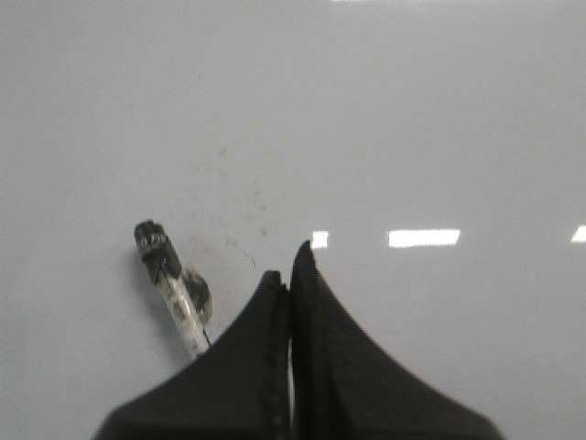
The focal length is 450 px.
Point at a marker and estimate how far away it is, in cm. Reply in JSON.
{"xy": [172, 283], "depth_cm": 29.5}
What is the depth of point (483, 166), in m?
0.342
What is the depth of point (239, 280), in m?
0.323
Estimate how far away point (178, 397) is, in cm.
5.8
